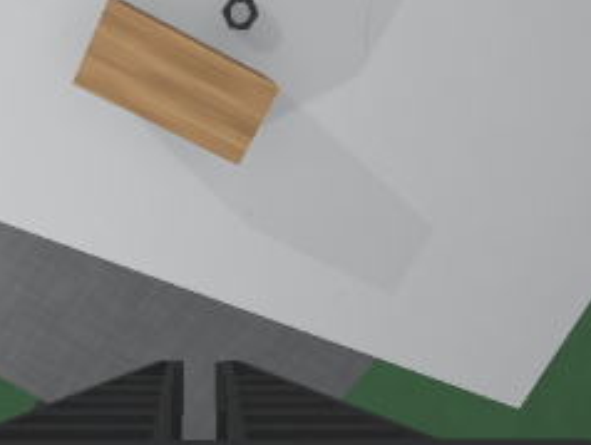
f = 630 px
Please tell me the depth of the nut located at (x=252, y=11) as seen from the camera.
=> Looks like 0.381 m.
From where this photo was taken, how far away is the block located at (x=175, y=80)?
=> Its depth is about 0.334 m.
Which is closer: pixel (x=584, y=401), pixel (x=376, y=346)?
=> Pixel (x=376, y=346) is nearer.
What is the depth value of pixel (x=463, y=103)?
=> Somewhere near 0.432 m.
